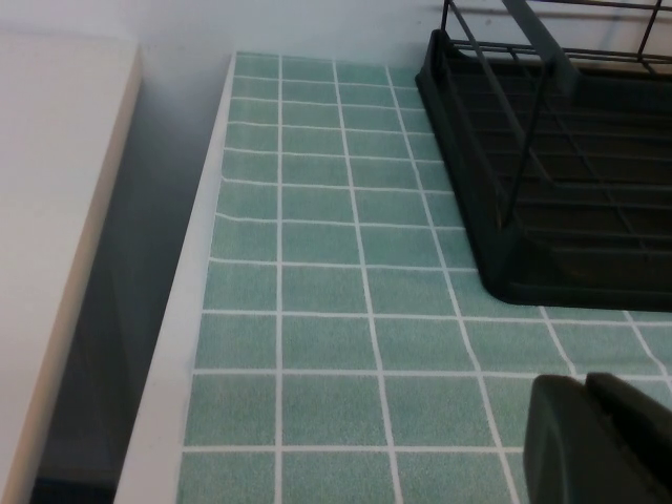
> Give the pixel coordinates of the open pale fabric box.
Can't see any open pale fabric box
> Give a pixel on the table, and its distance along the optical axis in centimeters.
x=314, y=315, 36.8 cm
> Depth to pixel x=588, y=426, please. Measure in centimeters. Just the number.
9.2
